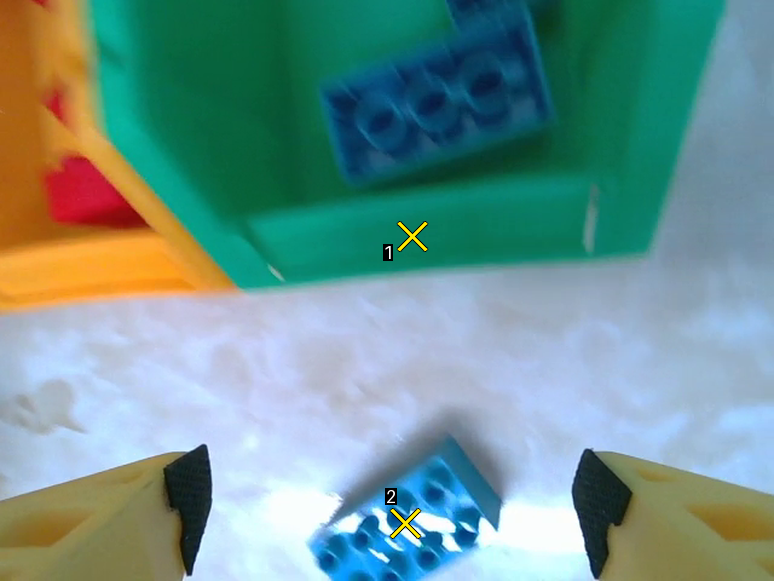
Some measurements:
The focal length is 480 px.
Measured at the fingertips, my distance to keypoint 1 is 2.5 inches.
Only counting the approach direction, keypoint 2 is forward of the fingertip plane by 1.6 inches.
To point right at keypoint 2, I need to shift 0.2 inches right and 2.5 inches down.
